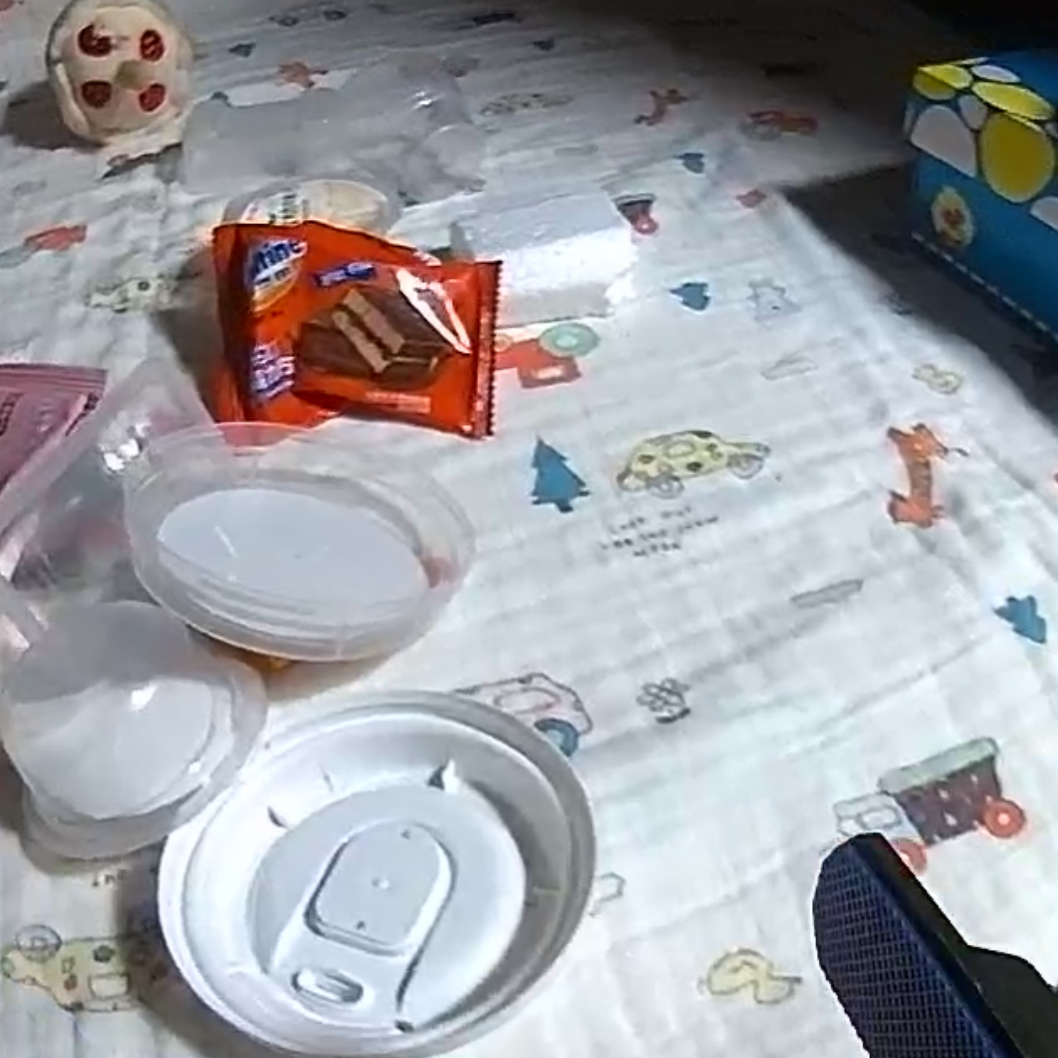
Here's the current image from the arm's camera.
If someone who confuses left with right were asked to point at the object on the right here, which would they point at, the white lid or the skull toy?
the skull toy
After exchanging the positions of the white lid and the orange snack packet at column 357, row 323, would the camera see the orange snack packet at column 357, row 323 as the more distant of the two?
no
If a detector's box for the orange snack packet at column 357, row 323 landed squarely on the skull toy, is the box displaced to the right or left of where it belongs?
left
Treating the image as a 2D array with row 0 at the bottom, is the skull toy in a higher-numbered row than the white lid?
yes
